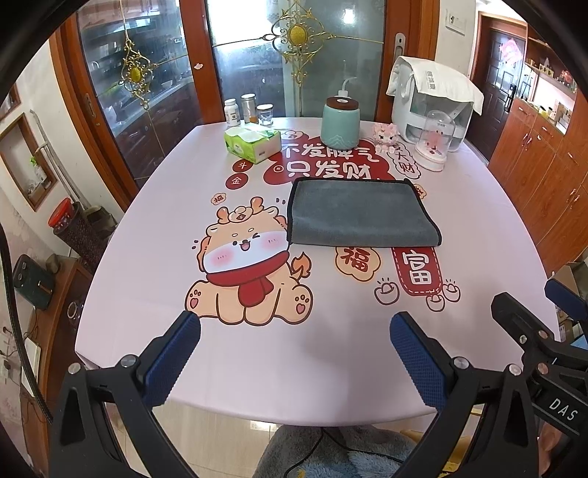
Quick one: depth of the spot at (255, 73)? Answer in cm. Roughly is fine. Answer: 63 centimeters
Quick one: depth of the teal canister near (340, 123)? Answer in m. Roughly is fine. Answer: 0.52 meters
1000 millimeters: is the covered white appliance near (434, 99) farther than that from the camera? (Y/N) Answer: N
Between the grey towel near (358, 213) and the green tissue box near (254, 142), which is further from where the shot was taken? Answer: the green tissue box
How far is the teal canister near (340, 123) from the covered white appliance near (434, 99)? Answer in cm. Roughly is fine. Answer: 33 centimeters
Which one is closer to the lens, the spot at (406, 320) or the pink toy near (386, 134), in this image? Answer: the spot at (406, 320)
